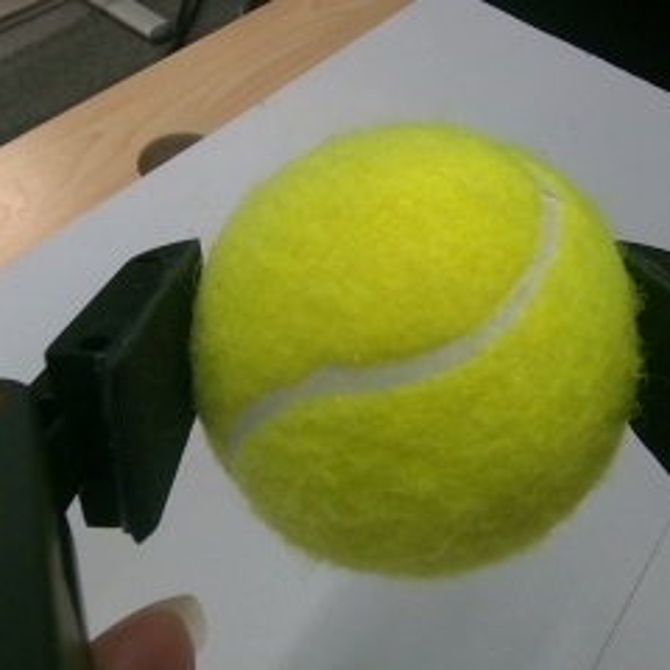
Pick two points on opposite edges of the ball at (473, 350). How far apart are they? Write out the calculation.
Actual span ≈ 6.7 cm
Opposite edges: (194, 350), (637, 350)
Span in pixels = 637 − 194 = 443 px
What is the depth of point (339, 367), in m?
0.08
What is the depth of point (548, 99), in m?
0.39
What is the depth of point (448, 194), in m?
0.08
